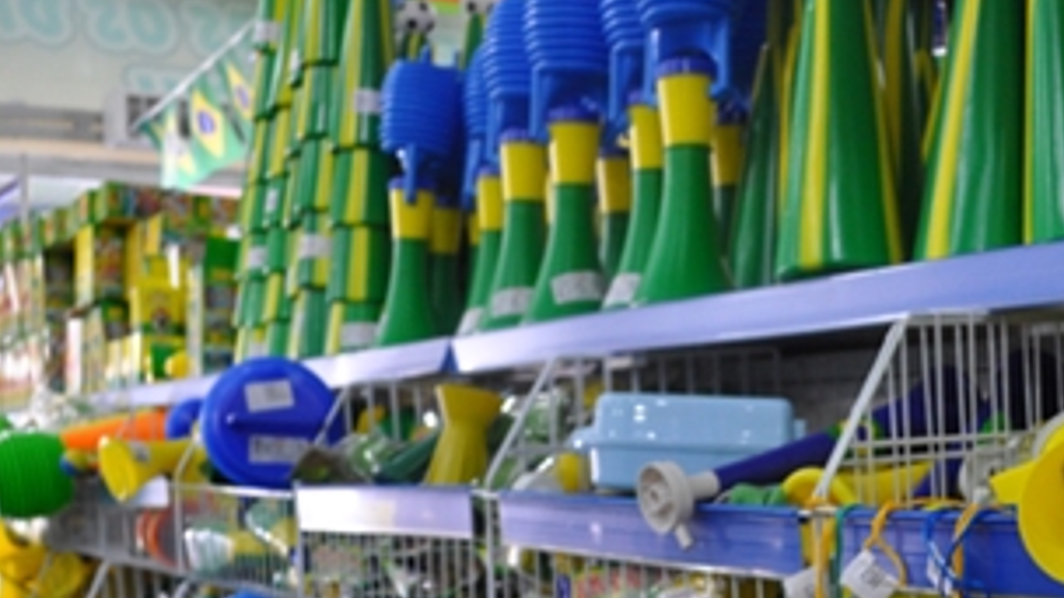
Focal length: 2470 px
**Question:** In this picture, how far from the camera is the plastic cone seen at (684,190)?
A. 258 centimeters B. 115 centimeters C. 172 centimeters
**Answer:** A

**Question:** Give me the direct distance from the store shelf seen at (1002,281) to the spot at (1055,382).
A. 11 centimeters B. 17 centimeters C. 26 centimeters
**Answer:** C

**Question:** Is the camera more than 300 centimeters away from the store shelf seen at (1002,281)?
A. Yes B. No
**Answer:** B

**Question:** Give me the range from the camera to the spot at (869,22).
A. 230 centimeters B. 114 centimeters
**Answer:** A

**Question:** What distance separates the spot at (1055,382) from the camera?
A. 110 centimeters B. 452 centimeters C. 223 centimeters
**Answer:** C

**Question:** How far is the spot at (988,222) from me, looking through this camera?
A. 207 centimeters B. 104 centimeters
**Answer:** A

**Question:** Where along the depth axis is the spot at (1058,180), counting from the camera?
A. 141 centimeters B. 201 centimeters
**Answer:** B

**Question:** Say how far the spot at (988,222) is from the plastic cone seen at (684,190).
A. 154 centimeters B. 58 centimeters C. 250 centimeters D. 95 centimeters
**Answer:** B

